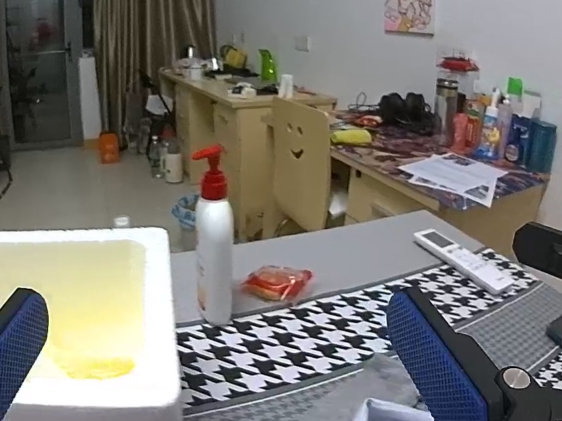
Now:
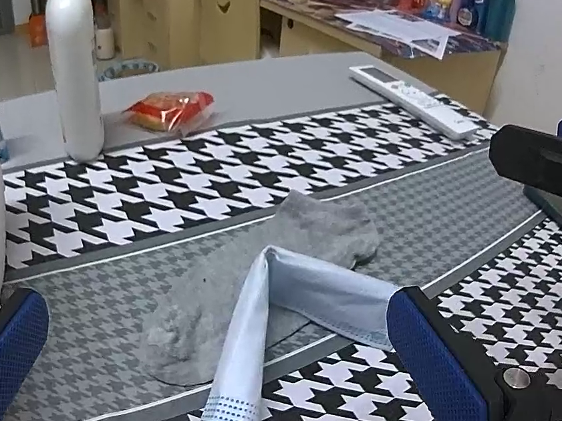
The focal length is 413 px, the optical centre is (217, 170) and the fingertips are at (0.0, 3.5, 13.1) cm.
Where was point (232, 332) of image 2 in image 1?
out of view
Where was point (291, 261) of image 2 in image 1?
[382, 406]
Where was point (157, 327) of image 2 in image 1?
out of view
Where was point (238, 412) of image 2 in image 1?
out of view
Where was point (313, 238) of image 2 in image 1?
[390, 386]
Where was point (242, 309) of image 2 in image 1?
out of view
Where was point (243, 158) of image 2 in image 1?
[337, 324]
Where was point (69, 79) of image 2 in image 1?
[216, 269]
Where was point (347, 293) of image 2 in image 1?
out of view
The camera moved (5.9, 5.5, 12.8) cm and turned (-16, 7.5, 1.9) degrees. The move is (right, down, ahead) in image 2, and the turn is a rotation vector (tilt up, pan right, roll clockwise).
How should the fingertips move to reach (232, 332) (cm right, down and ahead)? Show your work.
In image 1: out of view, so can't triangulate
Depth: about 16.7 cm
Right of the camera: about 0.6 cm
Down from the camera: about 6.9 cm
Offset = (right, down, depth) - fingertips = (0.6, 6.9, 16.7) - (0.0, 3.5, 13.1) = (0.6, 3.4, 3.6) cm
Would closing now pinch that exact spot? no
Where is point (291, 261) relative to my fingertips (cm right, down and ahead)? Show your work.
In image 1: (382, 406)
Lens distortion: too large to triangulate
Depth: about 19.4 cm
Right of the camera: about 3.6 cm
Down from the camera: about 4.4 cm
Offset = (right, down, depth) - fingertips = (3.6, 4.4, 19.4) - (0.0, 3.5, 13.1) = (3.6, 0.9, 6.3) cm
Would closing now pinch that exact spot? no
